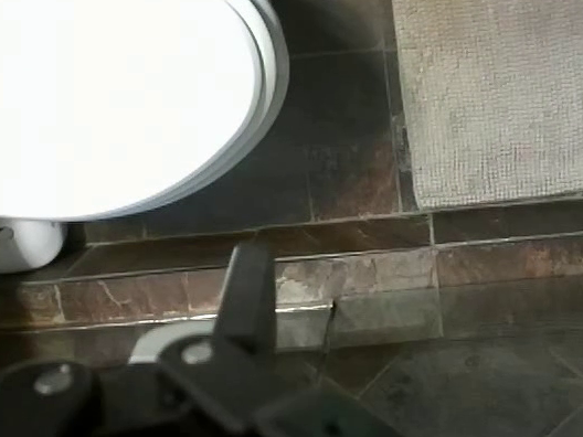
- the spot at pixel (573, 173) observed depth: 132 cm
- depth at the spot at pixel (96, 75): 97 cm
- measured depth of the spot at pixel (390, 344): 133 cm
